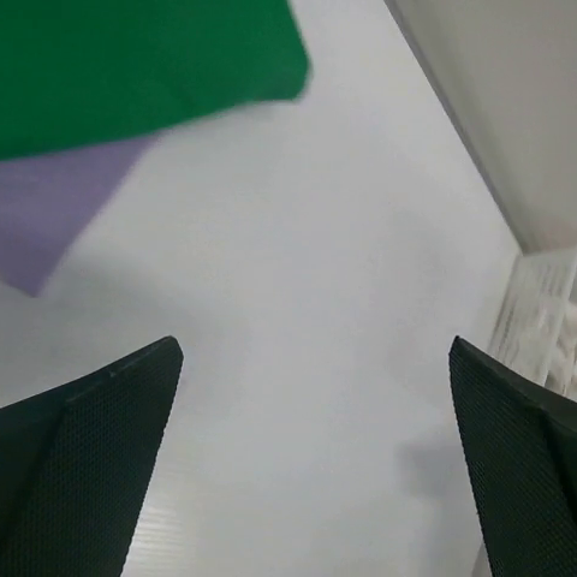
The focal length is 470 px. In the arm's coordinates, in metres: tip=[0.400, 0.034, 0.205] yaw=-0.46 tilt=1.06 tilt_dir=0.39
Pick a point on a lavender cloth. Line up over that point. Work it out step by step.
Lavender cloth: pixel (16, 213)
Spot straight below the gripper: (71, 283)
Error right in the picture ≈ -0.030 m
Error up in the picture ≈ 0.041 m
Picture right, in the arm's axes = (cos(yaw), sin(yaw)) = (cos(-0.46), sin(-0.46)) = (0.896, -0.444)
Picture up, in the arm's axes = (-sin(yaw), cos(yaw)) = (0.444, 0.896)
Move = error right × picture right + error up × picture up = -0.030 × (0.896, -0.444) + 0.041 × (0.444, 0.896) = (-0.009, 0.050) m
Target = tip + move = (0.400, 0.034) + (-0.009, 0.050) = (0.391, 0.084) m
Length of the move = √((-0.009)² + 0.050²) = 0.051 m
Lined up before moving (within 0.02 m)? 0.051 ≥ 0.02, so no
